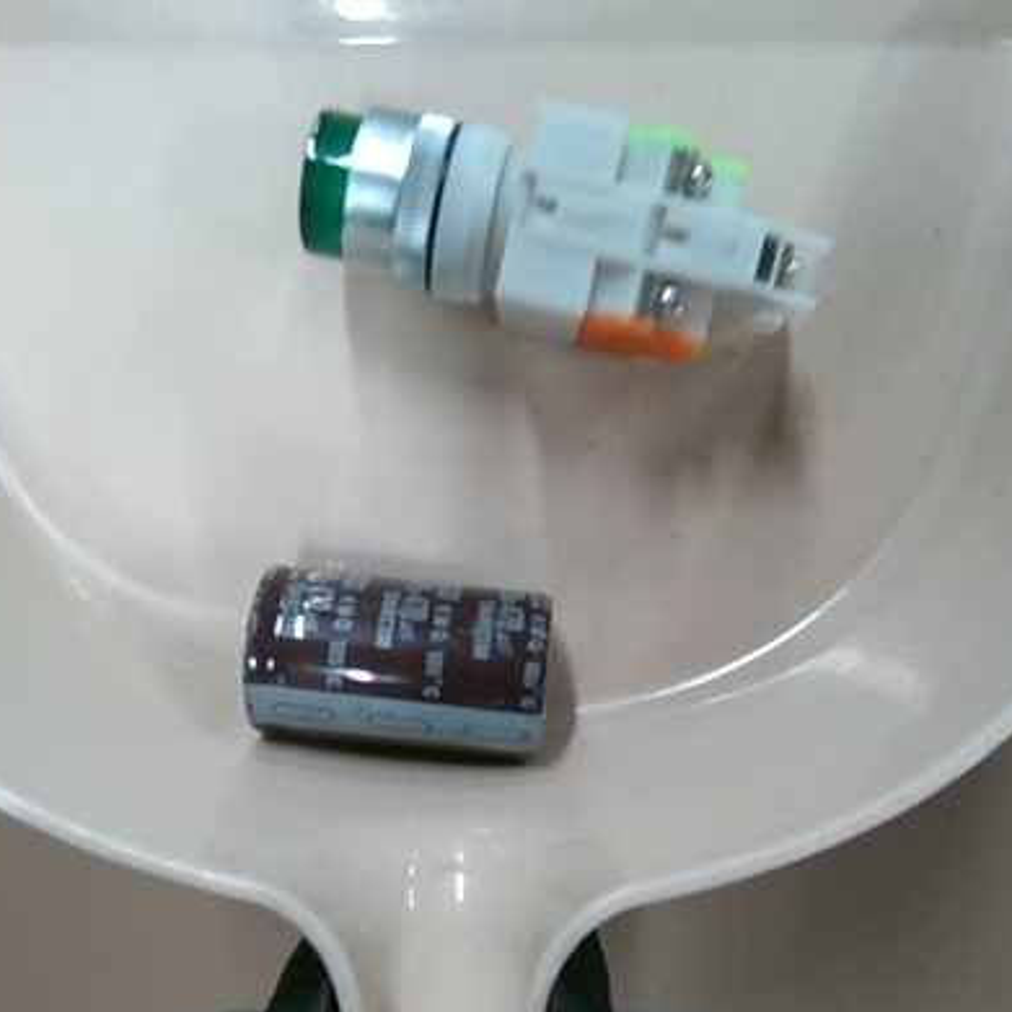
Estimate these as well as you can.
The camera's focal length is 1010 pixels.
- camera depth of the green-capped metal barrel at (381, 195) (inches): 7.0
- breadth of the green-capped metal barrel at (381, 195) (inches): 1.0
